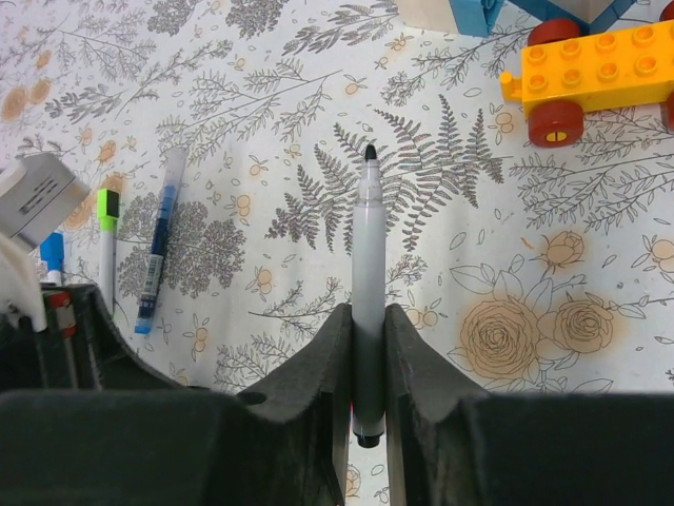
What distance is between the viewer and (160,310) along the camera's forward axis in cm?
34.0

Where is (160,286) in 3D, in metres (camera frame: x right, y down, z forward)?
(-0.129, 0.025, 0.346)

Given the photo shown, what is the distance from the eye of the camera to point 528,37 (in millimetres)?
240

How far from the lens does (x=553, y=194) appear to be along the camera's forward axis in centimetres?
23.5

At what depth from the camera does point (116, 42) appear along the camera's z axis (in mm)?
444

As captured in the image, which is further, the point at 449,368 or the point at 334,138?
the point at 334,138

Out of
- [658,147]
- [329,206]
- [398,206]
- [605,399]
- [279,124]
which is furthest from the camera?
[279,124]

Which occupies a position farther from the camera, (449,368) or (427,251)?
(427,251)

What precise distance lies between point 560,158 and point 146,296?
0.945 feet

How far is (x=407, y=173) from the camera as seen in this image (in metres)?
0.28

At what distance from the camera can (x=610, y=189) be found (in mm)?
223

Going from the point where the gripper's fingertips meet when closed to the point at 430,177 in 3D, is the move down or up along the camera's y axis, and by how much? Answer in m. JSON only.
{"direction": "up", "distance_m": 0.065}

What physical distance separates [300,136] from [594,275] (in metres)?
0.21

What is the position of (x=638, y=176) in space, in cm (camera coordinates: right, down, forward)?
(15.2, -3.9, 21.8)

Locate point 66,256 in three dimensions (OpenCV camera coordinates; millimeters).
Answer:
(-228, 3, 402)

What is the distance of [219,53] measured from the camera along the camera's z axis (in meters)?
0.38

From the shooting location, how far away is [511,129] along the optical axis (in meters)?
0.25

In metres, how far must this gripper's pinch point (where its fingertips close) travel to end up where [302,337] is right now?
0.14

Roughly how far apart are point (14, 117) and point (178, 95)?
0.23 m

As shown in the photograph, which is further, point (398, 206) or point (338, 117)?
point (338, 117)

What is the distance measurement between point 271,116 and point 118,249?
0.537ft

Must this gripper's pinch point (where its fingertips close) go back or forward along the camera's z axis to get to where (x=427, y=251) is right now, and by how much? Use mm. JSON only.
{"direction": "forward", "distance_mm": 111}

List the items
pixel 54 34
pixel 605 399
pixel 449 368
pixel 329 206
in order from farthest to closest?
pixel 54 34 → pixel 329 206 → pixel 449 368 → pixel 605 399

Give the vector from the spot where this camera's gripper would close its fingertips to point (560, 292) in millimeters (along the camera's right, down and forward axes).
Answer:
(103, 0, 74)

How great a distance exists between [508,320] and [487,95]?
13.3 cm

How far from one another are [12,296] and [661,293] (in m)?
0.29

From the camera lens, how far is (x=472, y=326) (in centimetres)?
23.9
